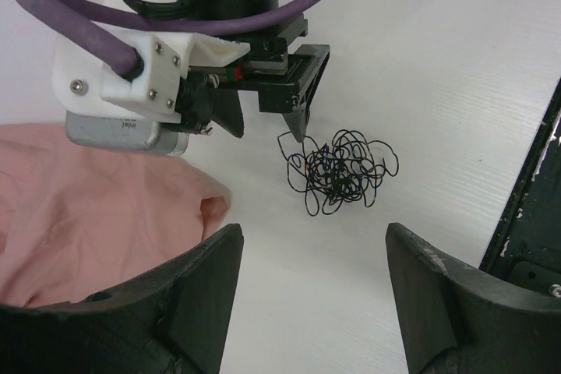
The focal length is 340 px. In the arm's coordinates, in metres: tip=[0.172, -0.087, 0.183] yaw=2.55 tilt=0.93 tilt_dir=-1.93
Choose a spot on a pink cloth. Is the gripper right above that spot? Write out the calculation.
Pink cloth: pixel (95, 212)
Going straight down, the gripper lands at: (370, 210)
Offset right in the image: about -0.307 m
Offset up in the image: about -0.004 m
Image right, in the arm's axes = (cos(yaw), sin(yaw)) = (cos(2.55), sin(2.55)) = (-0.830, 0.558)
Image up, in the arm's axes = (-sin(yaw), cos(yaw)) = (-0.558, -0.830)
Move = offset right * image right + offset up * image up = -0.307 * (-0.830, 0.558) + (-0.004) * (-0.558, -0.830) = (0.257, -0.168) m
Target = tip + move = (0.172, -0.087) + (0.257, -0.168) = (0.429, -0.255) m
Distance to move = sqrt(0.257^2 + (-0.168)^2) = 0.307 m
Lined up (within 0.02 m)? 0.307 >= 0.02, so no
